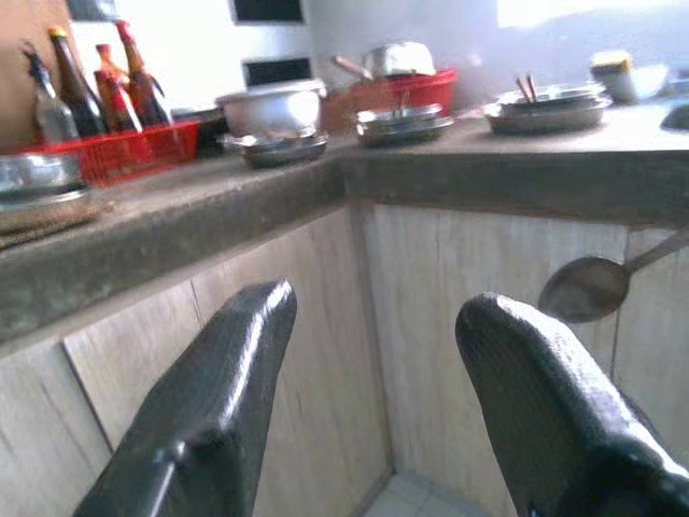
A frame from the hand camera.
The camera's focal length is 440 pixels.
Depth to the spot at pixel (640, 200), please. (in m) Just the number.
0.489
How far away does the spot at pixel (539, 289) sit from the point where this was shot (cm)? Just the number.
63.0
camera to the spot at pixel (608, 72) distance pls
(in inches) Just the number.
32.4
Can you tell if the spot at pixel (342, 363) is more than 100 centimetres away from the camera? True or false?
false
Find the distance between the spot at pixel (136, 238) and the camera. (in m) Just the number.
0.500
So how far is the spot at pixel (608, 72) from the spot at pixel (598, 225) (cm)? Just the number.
45.6
